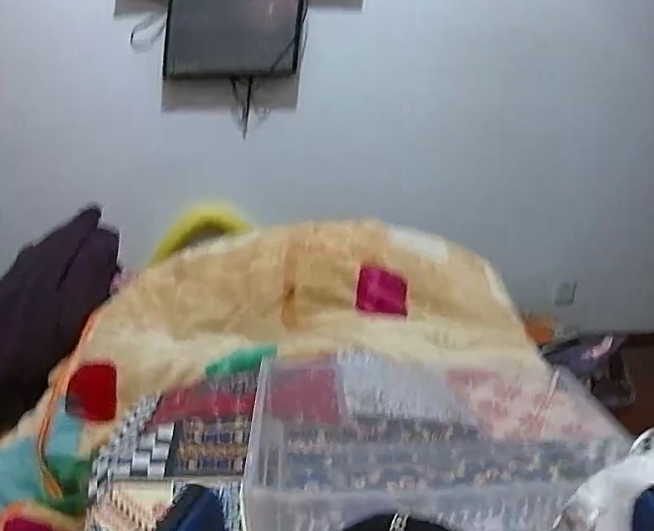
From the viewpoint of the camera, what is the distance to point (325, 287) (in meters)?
0.79

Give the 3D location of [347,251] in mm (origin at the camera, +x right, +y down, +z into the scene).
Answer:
(33, -22, 833)

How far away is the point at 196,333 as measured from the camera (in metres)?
0.75

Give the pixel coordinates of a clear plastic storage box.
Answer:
(396, 442)

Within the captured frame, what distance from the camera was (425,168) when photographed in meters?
1.61

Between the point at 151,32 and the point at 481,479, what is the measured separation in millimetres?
1526

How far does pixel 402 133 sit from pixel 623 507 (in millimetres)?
1467

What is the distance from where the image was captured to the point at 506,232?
5.592 feet

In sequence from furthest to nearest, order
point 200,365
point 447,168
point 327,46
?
point 447,168 → point 327,46 → point 200,365

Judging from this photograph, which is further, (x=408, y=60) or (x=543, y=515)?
(x=408, y=60)

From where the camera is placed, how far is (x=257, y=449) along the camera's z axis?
10.74 inches

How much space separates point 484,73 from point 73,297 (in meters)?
1.35

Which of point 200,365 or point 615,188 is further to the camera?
point 615,188

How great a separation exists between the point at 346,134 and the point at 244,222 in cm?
41.2

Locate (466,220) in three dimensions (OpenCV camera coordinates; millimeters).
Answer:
(464, -159, 1676)

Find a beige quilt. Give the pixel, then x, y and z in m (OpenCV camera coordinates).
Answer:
(297, 301), at (-0.045, 0.054, 0.773)

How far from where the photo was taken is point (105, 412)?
0.61 metres

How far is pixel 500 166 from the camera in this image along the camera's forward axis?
5.342ft

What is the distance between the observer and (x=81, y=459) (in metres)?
0.54
